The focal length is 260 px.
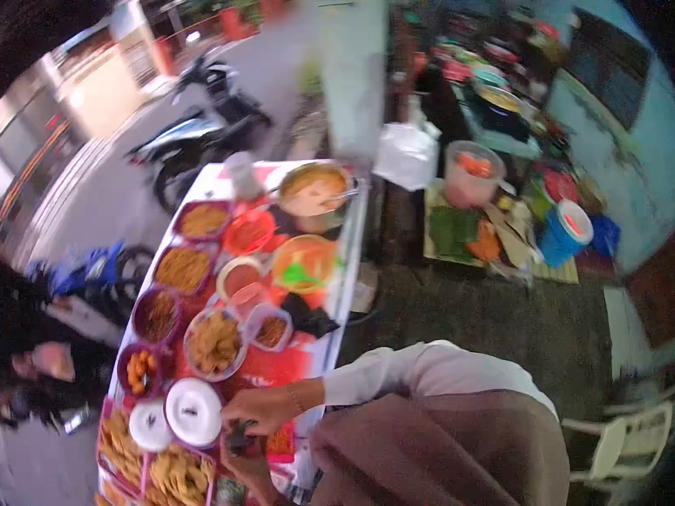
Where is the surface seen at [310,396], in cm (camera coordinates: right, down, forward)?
(-3.5, 20.4, 32.6)

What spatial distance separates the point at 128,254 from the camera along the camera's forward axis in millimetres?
1298

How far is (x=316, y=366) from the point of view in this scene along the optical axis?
69.7 cm

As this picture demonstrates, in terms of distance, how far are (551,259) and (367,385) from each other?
1.237 metres

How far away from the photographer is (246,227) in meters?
0.892

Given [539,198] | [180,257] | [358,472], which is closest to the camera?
[358,472]

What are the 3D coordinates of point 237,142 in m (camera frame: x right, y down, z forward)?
(-0.821, -0.934, 1.908)

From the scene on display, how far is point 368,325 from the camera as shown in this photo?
1466 millimetres

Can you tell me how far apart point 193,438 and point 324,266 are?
711mm

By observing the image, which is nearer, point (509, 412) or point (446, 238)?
point (509, 412)

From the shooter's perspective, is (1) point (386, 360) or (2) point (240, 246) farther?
(2) point (240, 246)

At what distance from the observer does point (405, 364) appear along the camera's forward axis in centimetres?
35.5

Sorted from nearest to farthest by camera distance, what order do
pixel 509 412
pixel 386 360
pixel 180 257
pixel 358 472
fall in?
pixel 509 412 → pixel 358 472 → pixel 386 360 → pixel 180 257

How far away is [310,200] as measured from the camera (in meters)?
0.882

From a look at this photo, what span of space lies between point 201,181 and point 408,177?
3.124 ft

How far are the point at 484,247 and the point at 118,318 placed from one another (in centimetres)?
205.9

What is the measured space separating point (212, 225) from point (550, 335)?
5.769 ft

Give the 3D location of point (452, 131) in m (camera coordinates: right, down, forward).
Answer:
(0.653, -0.681, 1.240)

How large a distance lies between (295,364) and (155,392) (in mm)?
516

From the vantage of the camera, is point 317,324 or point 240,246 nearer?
point 317,324

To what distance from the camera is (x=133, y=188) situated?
71.08 inches

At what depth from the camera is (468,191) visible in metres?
1.103

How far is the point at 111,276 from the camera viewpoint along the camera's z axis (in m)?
1.048
